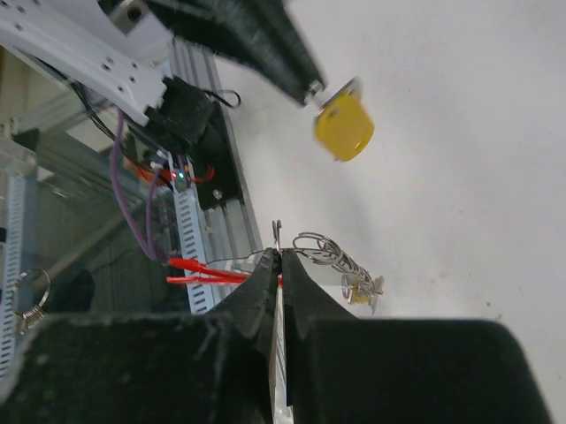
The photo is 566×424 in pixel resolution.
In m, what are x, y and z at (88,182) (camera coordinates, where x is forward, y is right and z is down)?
(0.841, -0.481, -0.079)

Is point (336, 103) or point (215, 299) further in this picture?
point (215, 299)

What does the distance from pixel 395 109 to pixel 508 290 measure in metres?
0.274

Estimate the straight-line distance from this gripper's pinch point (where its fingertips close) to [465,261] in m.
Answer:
0.327

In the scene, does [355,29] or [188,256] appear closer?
[188,256]

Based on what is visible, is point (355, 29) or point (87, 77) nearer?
point (87, 77)

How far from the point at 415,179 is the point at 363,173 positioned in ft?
0.220

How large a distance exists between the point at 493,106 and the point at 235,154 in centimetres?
36.9

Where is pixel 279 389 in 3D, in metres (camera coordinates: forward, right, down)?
(0.072, -0.001, 0.037)

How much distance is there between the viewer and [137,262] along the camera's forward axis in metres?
0.643

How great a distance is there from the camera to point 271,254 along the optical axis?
0.132 m

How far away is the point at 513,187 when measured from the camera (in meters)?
0.406

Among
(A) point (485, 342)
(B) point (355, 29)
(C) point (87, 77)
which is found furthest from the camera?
(B) point (355, 29)

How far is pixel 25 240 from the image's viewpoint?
65.0 centimetres

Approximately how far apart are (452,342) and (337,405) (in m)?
0.013

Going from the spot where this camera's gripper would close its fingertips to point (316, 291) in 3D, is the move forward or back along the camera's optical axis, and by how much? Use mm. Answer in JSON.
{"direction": "back", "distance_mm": 54}

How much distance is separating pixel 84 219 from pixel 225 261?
18.40 inches

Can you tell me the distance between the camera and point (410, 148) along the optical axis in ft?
1.521

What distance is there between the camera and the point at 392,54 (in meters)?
0.524

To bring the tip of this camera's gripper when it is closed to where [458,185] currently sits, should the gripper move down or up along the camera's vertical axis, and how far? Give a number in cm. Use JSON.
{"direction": "up", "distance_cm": 5.4}

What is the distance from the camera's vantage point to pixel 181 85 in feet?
1.460

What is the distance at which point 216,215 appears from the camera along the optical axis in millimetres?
527

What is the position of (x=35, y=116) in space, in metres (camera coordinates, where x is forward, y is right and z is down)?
(0.766, -0.559, -0.221)

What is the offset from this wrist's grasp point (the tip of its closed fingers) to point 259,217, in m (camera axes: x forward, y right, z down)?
(0.351, -0.034, -0.013)

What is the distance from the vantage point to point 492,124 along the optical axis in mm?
440

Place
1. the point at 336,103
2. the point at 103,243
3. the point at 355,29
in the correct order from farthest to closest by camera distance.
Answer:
the point at 103,243 > the point at 355,29 > the point at 336,103

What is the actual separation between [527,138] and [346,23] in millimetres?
337
